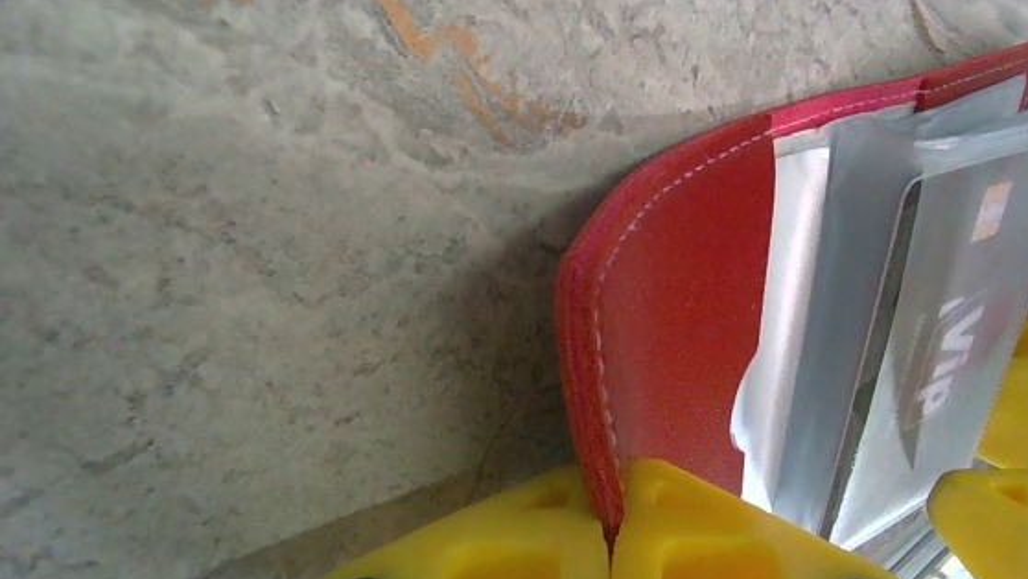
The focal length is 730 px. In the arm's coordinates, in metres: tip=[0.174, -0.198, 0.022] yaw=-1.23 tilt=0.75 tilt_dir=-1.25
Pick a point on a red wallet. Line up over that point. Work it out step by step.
Red wallet: pixel (660, 283)
Spot straight below the gripper: (540, 449)
Gap right in the picture ≈ 0.014 m
Gap up in the picture ≈ 0.025 m
Picture right, in the arm's axes = (cos(yaw), sin(yaw)) = (cos(-1.23), sin(-1.23)) = (0.334, -0.942)
Picture up, in the arm's axes = (-sin(yaw), cos(yaw)) = (0.942, 0.334)
Move = gap right × picture right + gap up × picture up = 0.014 × (0.334, -0.942) + 0.025 × (0.942, 0.334) = (0.028, -0.005) m
Goal = tip + move = (0.174, -0.198) + (0.028, -0.005) = (0.202, -0.203) m
Distance to move = √(0.028² + (-0.005)²) = 0.028 m
Already lined up (within 0.02 m)? 0.028 ≥ 0.02, so no
